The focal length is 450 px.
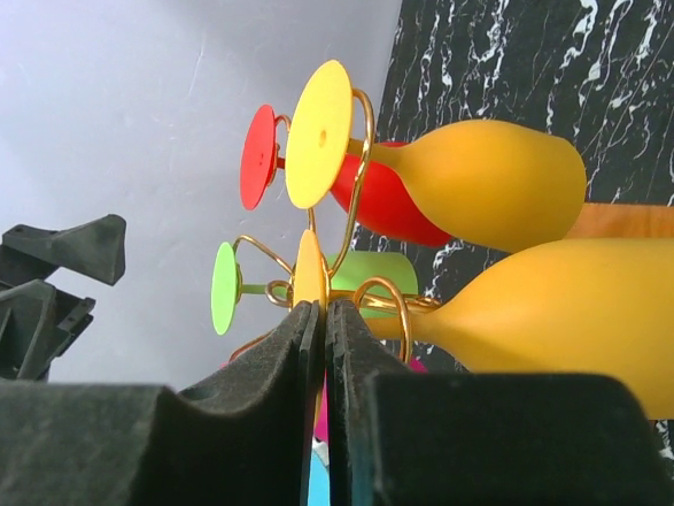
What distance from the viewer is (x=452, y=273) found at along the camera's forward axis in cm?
61.7

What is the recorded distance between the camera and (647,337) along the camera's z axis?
156 millimetres

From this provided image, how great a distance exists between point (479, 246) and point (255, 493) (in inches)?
21.87

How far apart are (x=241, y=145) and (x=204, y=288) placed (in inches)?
10.11

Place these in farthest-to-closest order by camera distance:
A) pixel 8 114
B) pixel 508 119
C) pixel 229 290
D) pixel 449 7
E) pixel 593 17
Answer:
pixel 449 7 → pixel 8 114 → pixel 508 119 → pixel 593 17 → pixel 229 290

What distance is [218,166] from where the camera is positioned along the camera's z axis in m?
0.765

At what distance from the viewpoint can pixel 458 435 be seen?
0.031 m

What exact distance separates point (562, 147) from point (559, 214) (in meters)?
0.042

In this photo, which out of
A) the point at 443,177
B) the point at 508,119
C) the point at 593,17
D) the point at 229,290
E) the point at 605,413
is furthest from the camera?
the point at 508,119

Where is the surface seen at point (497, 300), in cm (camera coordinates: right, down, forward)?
(6.3, 1.9, 17.5)

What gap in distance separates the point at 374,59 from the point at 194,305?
0.559 m

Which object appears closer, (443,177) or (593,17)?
(443,177)

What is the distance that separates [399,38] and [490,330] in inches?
29.87

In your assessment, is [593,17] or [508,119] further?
[508,119]

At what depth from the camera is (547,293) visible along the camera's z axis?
0.165m

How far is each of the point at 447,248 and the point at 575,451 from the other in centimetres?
62.0

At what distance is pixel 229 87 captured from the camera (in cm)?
74.4

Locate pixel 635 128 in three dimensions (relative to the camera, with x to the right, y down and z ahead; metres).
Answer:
(0.287, -0.120, 0.425)

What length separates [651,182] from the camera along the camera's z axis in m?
0.406

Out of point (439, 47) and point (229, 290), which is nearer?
point (229, 290)

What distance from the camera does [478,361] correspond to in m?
0.177

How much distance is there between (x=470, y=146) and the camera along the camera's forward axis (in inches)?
9.93

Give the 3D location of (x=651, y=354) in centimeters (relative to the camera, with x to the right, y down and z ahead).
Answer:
(11.2, 3.6, 15.6)
